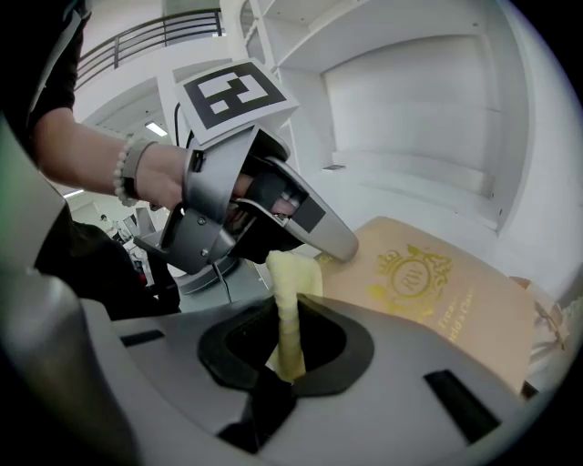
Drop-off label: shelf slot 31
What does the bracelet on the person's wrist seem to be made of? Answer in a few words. Round, pale beads
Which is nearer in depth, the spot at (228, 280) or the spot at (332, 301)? The closer one is the spot at (332, 301).
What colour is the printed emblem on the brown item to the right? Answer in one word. Gold
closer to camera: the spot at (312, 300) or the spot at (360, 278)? That's the spot at (312, 300).
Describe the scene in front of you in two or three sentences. A person's arm reaches in from the left, holding a metallic hand-held device with a black-and-white square marker on top. A soft yellow item hangs near your gripper, and a brown paper item with a printed emblem lies to the right. Behind them are empty white shelves, with a dark railing higher up on the left.
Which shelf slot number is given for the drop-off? The drop-off is shelf slot 31.
